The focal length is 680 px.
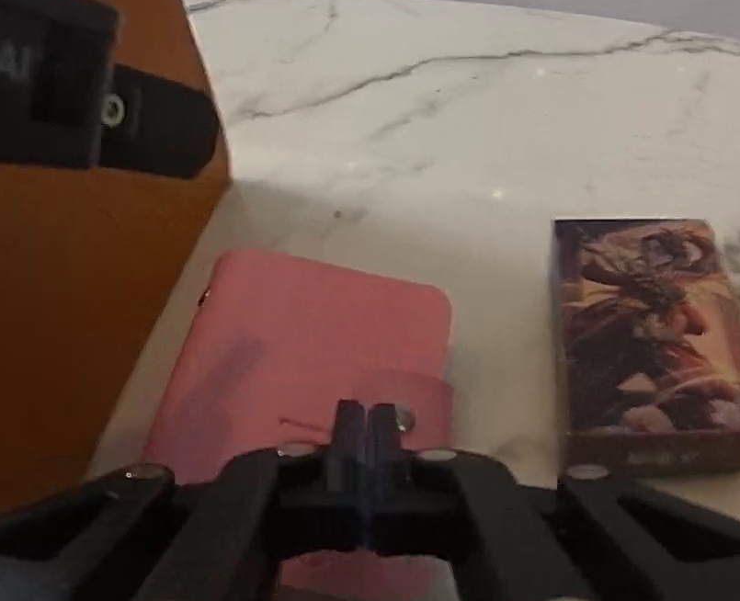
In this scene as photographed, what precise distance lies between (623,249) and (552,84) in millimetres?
161

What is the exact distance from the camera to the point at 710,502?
170mm

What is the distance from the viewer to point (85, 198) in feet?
0.669

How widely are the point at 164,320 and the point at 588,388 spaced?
15.4 centimetres

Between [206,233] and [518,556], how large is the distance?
0.777 ft

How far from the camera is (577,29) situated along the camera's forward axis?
15.16 inches

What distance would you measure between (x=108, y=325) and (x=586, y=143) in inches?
8.51

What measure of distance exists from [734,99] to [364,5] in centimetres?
26.2

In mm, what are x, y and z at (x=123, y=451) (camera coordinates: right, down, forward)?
(-79, 49, 209)

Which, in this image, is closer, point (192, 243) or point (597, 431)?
point (597, 431)

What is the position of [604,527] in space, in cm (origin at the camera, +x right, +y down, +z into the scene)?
(2.8, 2.7, 7.6)

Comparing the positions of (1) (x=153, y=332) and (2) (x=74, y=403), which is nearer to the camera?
(2) (x=74, y=403)

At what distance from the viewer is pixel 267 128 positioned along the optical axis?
341mm

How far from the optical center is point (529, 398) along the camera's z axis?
205mm

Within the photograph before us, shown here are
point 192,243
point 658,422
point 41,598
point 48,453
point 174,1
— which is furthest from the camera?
point 192,243

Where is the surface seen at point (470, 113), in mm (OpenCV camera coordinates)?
(49, -91, 327)

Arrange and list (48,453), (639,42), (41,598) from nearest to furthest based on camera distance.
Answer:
1. (41,598)
2. (48,453)
3. (639,42)

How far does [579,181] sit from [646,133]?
0.054m

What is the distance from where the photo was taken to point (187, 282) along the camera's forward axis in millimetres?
264

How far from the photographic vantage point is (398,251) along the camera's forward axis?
10.29 inches

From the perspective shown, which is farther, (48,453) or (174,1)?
(174,1)

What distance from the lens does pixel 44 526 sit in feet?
0.250

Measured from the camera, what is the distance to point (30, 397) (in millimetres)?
179
